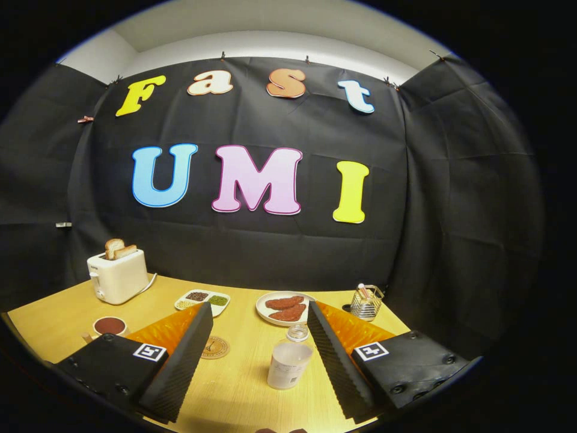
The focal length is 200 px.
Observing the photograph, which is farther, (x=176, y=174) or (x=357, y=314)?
(x=176, y=174)

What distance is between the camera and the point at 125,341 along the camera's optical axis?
0.162ft

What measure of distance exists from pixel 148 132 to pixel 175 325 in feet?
3.29

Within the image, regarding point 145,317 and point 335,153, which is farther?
point 335,153

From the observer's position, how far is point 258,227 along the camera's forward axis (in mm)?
772

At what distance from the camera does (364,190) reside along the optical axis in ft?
2.77

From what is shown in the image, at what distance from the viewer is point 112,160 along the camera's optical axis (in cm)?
66.0

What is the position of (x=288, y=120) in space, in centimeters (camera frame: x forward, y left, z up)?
(78.9, -1.4, 49.3)

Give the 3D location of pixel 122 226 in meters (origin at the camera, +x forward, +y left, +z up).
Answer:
(0.681, 0.767, -0.044)

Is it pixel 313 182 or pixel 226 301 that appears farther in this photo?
pixel 313 182

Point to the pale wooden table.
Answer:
(235, 391)

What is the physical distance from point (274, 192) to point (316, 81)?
76.6 centimetres

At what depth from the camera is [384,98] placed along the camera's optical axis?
0.89 metres

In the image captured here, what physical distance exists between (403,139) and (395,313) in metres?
1.05

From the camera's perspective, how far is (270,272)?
2.563ft

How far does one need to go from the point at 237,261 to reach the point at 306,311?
0.37 meters

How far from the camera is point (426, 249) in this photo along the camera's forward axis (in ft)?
2.45

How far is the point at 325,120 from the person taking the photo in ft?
2.68
